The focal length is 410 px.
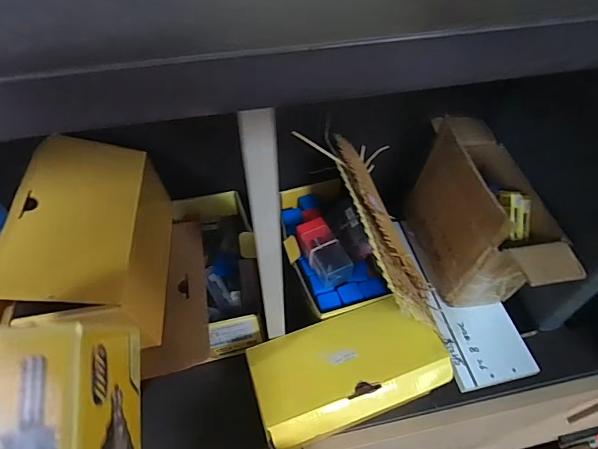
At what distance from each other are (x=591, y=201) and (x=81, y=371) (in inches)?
19.97

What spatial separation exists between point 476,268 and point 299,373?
0.753 ft

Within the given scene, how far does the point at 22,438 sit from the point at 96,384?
0.164 ft

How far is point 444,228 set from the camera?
49.6 centimetres

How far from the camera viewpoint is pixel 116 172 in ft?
1.49

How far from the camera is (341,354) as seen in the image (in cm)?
42.7

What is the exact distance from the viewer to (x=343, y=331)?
0.45 meters

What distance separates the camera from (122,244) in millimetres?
407

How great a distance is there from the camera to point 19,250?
0.37 m

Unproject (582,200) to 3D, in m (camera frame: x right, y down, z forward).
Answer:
(0.329, -0.027, 0.458)

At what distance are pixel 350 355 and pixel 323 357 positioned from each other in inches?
1.13

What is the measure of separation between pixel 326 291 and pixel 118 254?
23.3 cm

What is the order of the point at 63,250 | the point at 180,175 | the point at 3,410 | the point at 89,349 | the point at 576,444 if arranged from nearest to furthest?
the point at 3,410 → the point at 89,349 → the point at 63,250 → the point at 180,175 → the point at 576,444

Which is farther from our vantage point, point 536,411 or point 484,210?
point 536,411

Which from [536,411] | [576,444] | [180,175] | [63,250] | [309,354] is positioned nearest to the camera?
[63,250]

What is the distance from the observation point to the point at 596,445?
989mm

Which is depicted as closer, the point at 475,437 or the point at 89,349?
the point at 89,349

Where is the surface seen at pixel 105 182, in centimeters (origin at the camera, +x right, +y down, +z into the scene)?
(-20.0, -4.4, 44.2)

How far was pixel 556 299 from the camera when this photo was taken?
500 mm

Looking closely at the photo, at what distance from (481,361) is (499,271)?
0.12m

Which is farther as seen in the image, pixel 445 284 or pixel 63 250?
pixel 445 284

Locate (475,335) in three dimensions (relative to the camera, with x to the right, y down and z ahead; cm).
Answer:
(22.3, 14.0, 50.4)

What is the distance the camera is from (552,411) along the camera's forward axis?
60.3 cm
